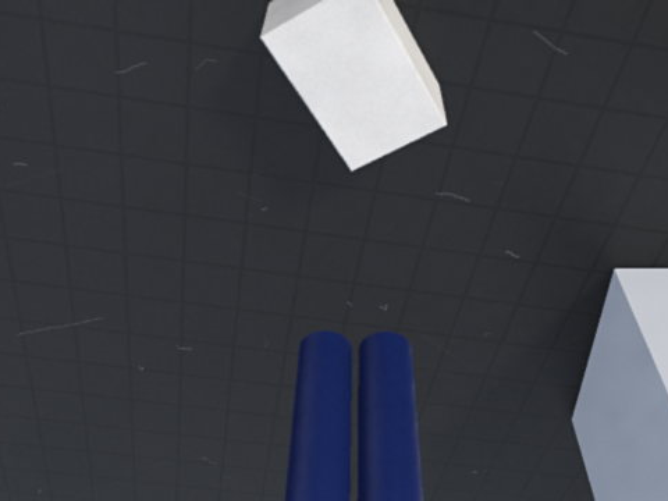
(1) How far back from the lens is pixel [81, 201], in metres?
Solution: 0.263 metres
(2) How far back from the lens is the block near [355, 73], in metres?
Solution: 0.200 metres
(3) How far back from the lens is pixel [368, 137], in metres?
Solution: 0.212 metres
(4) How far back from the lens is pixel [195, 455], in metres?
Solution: 0.363 metres
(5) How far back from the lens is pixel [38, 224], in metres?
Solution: 0.271 metres
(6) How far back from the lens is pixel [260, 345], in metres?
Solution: 0.310 metres
